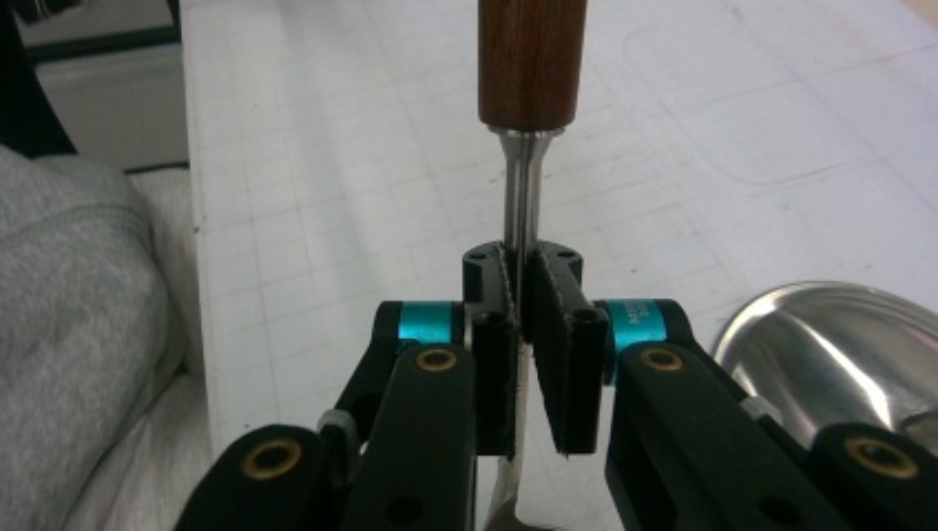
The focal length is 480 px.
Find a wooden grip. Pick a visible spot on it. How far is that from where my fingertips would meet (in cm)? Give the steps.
Where the fingertips would meet: at (506, 293), depth ≈ 11.2 cm
Wooden grip: at (529, 27), depth ≈ 8.2 cm
Ahead = object depth − fingertip depth = 8.2 − 11.2 = -3.0 cm
Right of the fingertips ≈ 0.2 cm
Down from the fingertips ≈ -4.7 cm
Distance = √(ahead² + right² + down²) = √((-3.0)² + 0.2² + (-4.7)²) = 5.6 cm
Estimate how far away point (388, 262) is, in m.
0.233
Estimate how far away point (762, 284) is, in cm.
22.7
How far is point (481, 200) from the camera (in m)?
0.252
